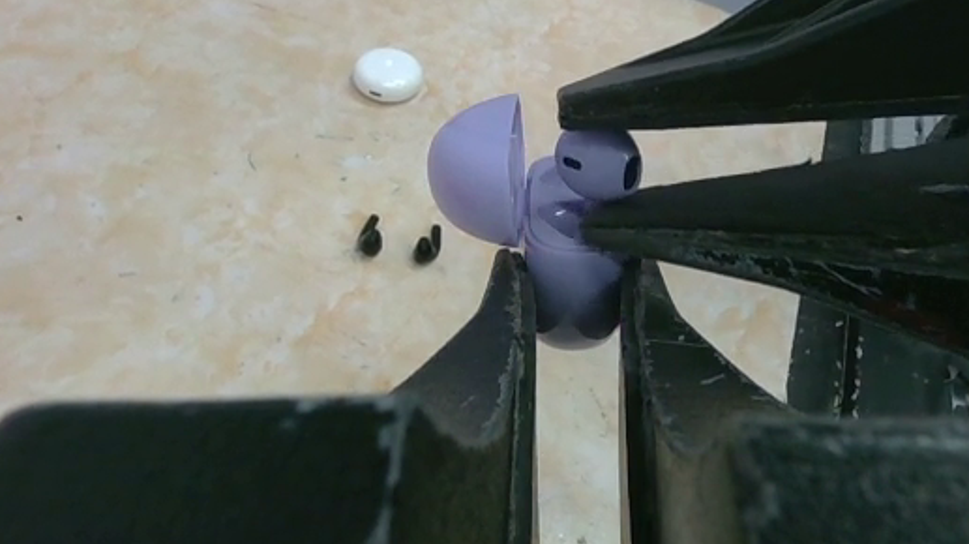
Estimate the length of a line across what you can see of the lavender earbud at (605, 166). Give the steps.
True span ≈ 1.5 cm
Endpoints: (557, 166), (640, 166)
Span in the image = 640 - 557 = 83 px
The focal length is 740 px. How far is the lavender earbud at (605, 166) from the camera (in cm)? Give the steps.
Depth = focal length · true span / span in the image = 740 · 1.5 / 83 = 13.4 cm
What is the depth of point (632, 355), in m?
0.10
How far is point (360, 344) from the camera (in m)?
0.39
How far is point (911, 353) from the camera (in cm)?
47.4
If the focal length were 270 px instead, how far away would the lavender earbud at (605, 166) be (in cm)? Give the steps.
Depth = focal length · true span / span in the image = 270 · 1.5 / 83 = 4.9 cm
